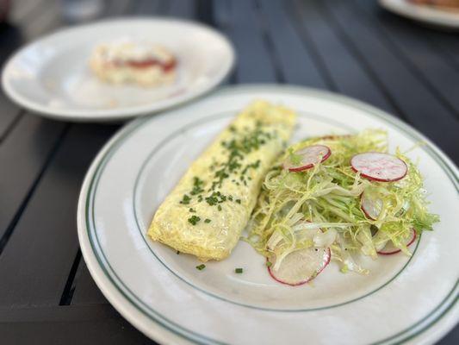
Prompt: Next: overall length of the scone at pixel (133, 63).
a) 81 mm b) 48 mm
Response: a) 81 mm

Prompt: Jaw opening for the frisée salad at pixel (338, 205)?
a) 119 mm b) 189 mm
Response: a) 119 mm

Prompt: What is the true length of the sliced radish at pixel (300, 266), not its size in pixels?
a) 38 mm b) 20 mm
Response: a) 38 mm

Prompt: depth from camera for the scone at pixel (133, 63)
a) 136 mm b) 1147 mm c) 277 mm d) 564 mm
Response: d) 564 mm

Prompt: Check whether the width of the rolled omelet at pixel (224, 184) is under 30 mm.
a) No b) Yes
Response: a) No

